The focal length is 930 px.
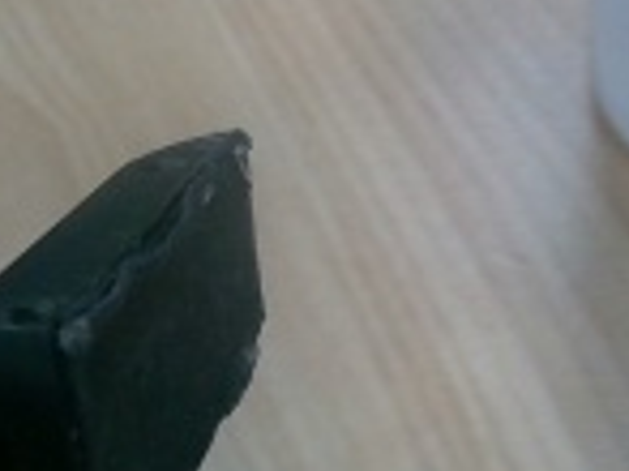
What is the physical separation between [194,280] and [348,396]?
0.319 feet

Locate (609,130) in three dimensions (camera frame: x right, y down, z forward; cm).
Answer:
(6.1, -2.1, 18.6)

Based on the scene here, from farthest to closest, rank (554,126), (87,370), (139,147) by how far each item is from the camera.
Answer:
1. (139,147)
2. (554,126)
3. (87,370)

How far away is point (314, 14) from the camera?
0.217 metres

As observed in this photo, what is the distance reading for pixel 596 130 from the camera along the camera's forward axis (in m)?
0.187

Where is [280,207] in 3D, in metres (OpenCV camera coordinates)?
(-0.006, -0.006, 0.199)

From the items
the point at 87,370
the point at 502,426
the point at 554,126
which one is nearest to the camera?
the point at 87,370

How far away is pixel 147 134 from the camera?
0.214 meters

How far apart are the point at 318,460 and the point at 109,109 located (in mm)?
93

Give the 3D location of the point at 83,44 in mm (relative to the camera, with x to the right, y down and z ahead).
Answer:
(-52, -45, 229)

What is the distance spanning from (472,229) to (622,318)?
3.5cm

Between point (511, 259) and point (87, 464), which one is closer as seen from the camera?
point (87, 464)

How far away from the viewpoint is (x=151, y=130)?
0.215 meters

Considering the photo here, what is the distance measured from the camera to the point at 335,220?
194mm

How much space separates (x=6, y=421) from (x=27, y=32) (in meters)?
0.179

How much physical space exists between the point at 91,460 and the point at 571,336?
0.384ft

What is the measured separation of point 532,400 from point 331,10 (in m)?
0.101

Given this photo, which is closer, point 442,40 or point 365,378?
point 365,378

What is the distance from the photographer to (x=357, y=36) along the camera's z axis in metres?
0.212

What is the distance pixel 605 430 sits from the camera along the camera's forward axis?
16.4cm

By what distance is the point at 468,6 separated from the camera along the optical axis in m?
0.208

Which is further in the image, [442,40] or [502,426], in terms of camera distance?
[442,40]

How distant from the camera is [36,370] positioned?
0.071 metres
